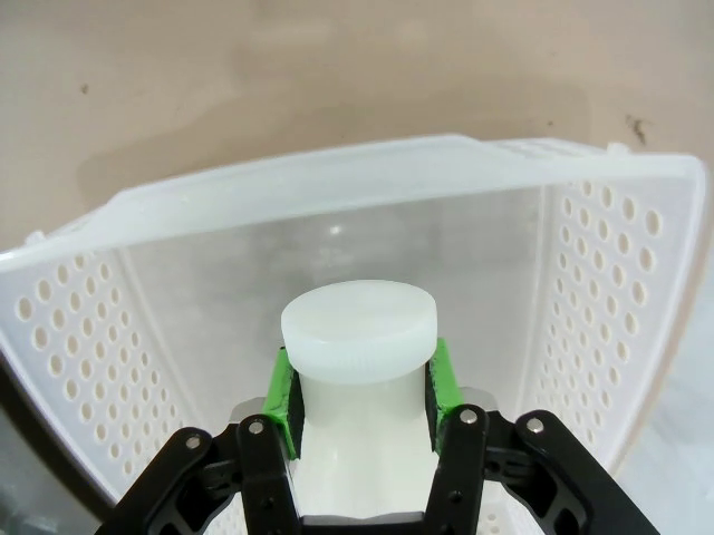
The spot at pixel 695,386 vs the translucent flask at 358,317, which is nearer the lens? It looks like the translucent flask at 358,317 is nearer.
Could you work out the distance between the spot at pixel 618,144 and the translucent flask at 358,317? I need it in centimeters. They're about 13.4 cm apart.
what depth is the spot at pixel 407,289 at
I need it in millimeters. About 144 mm.
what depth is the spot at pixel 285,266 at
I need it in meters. Around 0.165 m.
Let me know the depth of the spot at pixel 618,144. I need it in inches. 5.6 in or so.
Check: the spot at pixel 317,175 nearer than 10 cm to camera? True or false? True.
